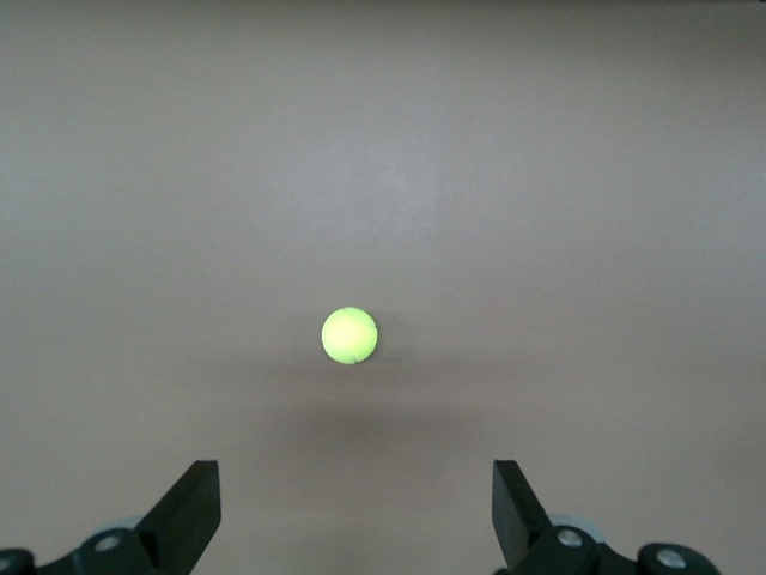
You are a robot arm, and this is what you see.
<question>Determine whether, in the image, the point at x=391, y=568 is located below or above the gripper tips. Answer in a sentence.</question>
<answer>The point at x=391, y=568 appears below the gripper tips in the image.</answer>
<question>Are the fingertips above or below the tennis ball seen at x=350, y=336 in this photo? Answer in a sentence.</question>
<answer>In the photo, the fingertips are below the tennis ball seen at x=350, y=336.</answer>
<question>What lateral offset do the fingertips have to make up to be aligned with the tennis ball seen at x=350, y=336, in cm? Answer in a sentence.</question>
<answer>The off-center distance of the tennis ball seen at x=350, y=336 from the gripper centerline is 3.3 centimetres to the left.</answer>
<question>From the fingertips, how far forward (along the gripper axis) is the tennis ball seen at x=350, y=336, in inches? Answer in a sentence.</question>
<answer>In the gripper's forward direction, the gap from the tips to the tennis ball seen at x=350, y=336 measures 14.6 inches.</answer>
